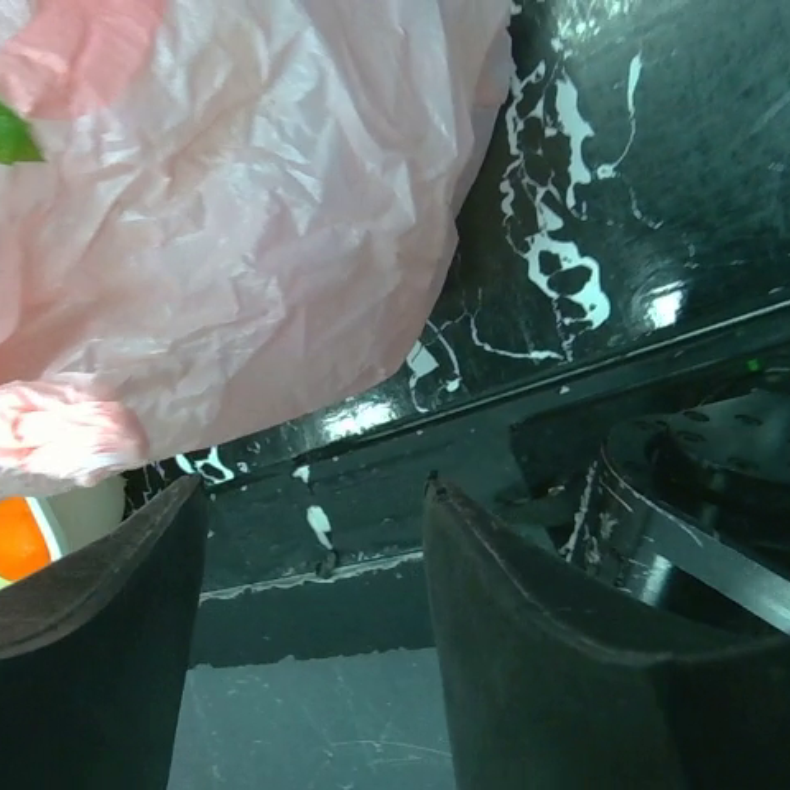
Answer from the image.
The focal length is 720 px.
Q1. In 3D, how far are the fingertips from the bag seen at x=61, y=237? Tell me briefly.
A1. Roughly 9.0cm.

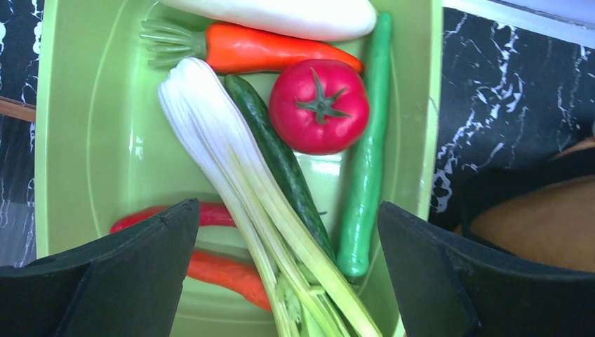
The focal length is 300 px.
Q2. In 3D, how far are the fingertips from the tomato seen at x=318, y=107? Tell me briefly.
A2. Roughly 10.7cm.

